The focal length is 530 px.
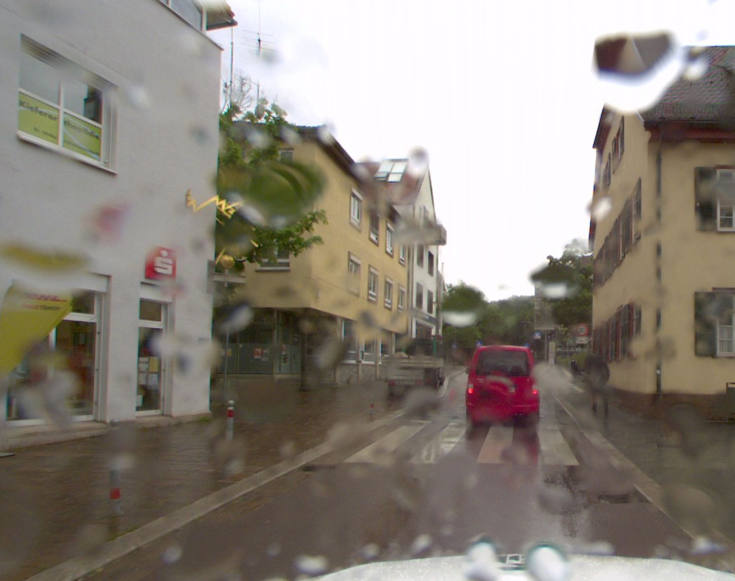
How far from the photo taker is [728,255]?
1134 centimetres

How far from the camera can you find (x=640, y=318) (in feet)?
40.4

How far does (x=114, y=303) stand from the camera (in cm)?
1145

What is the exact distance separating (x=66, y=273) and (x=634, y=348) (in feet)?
41.6

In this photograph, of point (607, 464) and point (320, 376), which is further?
point (320, 376)

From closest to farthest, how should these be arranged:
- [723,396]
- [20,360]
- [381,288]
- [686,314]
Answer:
[20,360], [723,396], [686,314], [381,288]

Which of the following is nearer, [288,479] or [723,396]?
[288,479]

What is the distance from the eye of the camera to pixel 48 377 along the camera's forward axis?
10.6 metres

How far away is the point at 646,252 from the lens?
1191 centimetres

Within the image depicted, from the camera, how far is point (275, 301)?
23.3 metres

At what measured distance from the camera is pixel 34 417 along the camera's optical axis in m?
10.4

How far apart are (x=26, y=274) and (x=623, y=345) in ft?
43.7

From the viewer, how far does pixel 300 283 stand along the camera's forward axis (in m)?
23.3

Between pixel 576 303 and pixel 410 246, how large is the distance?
1406 cm

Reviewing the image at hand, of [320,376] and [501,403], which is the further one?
[320,376]

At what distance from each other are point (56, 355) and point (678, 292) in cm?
1263

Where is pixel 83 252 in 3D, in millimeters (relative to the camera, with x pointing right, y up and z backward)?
(-4643, 553, -11053)

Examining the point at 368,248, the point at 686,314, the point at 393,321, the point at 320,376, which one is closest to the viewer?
the point at 686,314

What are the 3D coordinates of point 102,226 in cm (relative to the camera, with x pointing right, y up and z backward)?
(-447, 104, -1142)

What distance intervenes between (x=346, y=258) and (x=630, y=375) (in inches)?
643

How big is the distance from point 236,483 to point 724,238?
11635mm

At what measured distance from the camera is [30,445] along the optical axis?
9.83 m

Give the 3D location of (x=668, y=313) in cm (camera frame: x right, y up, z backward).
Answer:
(723, -47, -1154)
